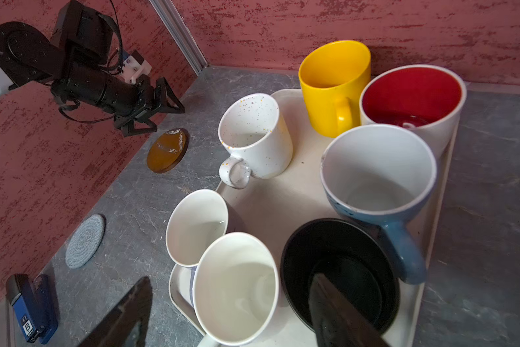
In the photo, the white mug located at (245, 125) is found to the right of the gripper.
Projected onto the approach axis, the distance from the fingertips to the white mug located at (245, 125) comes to 10.8 inches.
